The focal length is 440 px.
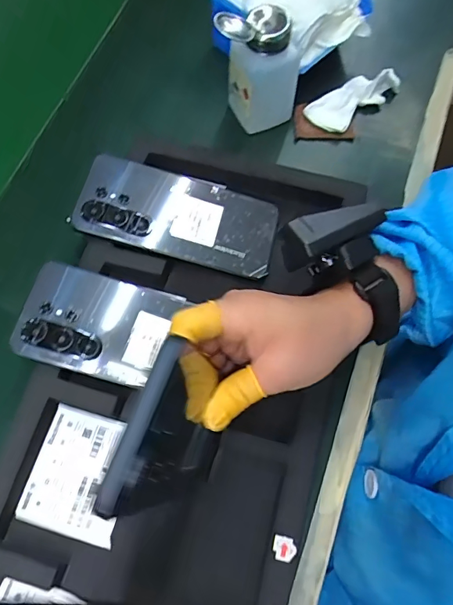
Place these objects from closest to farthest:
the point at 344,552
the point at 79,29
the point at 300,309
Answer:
the point at 300,309 < the point at 344,552 < the point at 79,29

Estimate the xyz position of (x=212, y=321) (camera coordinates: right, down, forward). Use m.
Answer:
(-0.008, 0.011, 0.243)

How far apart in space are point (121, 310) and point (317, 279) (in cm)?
15.3

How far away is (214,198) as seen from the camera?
0.392 meters

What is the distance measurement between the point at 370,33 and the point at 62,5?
129.5 cm

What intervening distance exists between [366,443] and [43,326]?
27.0 centimetres

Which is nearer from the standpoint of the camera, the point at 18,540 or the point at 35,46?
the point at 18,540

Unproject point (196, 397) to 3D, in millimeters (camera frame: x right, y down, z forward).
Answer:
(-18, 56, 260)

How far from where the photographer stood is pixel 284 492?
0.305 meters

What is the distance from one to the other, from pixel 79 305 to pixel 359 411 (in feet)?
0.792

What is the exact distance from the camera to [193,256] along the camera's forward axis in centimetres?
37.0

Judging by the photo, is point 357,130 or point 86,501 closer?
point 86,501

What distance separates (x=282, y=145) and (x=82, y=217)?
8.64 inches

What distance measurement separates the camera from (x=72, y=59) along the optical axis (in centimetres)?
149.8

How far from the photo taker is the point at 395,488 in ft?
0.946

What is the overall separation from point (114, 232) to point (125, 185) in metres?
0.044

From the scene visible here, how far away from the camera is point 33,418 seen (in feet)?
1.118

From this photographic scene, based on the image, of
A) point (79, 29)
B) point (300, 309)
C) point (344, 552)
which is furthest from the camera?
point (79, 29)

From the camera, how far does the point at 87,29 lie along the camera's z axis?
1406 millimetres

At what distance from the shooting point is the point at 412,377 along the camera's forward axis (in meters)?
0.366

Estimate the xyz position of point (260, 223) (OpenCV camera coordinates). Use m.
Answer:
(0.030, -0.070, 0.391)

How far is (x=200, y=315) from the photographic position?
24.4 centimetres

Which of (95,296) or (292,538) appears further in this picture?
(95,296)
